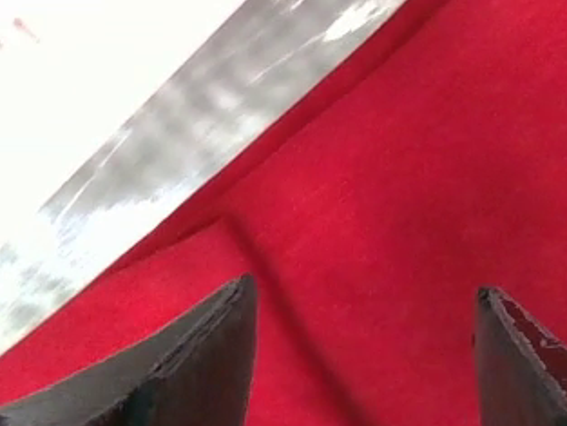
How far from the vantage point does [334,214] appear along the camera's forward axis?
21.9cm

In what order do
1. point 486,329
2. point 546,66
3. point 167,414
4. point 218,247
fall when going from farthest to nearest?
1. point 218,247
2. point 546,66
3. point 486,329
4. point 167,414

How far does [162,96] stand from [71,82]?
2.6 centimetres

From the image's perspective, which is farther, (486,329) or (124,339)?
(124,339)

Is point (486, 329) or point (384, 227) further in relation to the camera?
point (384, 227)

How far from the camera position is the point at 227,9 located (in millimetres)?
209

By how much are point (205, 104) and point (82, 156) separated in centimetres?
4.0

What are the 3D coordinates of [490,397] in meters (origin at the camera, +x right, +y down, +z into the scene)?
(0.037, 0.033, 0.124)

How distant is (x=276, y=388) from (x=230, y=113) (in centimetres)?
8.9

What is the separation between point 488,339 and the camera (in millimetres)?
128

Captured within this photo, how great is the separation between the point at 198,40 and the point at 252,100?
0.075ft

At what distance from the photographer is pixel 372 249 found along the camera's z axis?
219 mm

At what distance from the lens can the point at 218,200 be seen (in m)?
0.221

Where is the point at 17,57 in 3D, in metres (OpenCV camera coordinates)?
(-0.076, -0.045, 0.218)

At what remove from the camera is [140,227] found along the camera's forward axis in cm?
22.6

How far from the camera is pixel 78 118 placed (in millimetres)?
220

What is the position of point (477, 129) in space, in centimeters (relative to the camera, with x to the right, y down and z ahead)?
(5.8, -2.5, 20.9)

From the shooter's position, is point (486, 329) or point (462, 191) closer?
point (486, 329)

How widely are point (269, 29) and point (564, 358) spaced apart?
14.2 centimetres

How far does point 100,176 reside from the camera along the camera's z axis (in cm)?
22.4

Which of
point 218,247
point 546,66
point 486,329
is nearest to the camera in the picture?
point 486,329

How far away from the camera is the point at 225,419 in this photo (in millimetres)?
126

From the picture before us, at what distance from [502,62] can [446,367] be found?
9.8 centimetres
